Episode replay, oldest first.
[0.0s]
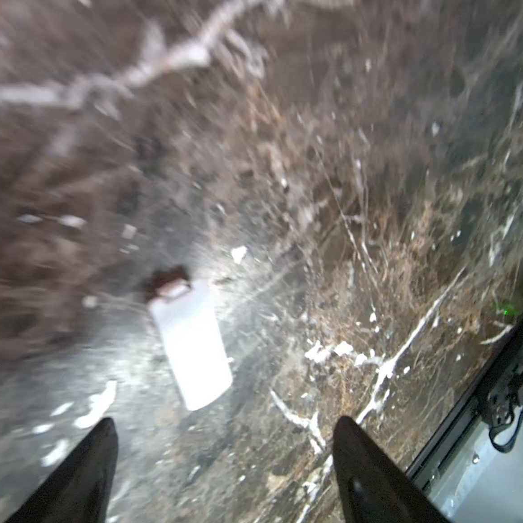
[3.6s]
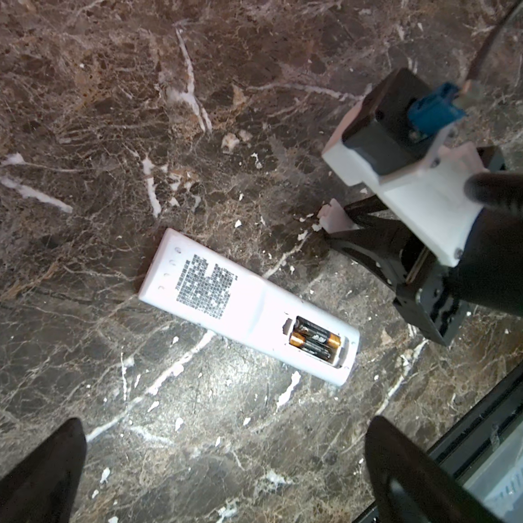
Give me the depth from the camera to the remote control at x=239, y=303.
~216 mm
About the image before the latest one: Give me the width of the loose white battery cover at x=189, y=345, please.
~25 mm
